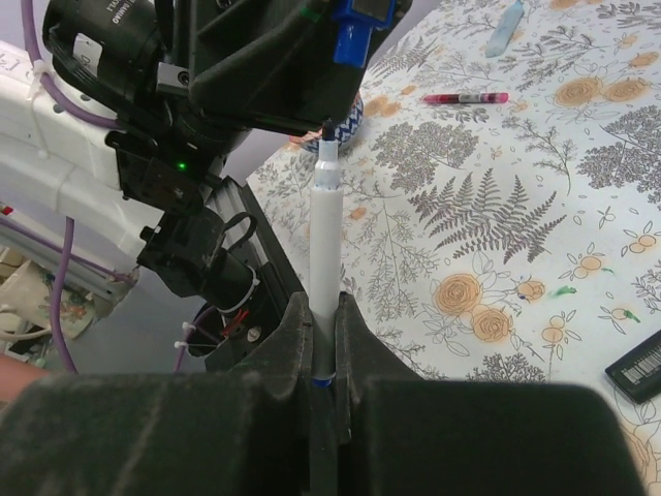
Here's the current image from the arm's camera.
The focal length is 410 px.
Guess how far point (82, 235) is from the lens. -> Somewhere near 69.2 cm.
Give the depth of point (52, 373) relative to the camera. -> It's about 70.9 cm away.
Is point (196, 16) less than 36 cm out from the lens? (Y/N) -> Y
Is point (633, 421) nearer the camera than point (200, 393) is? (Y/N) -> N
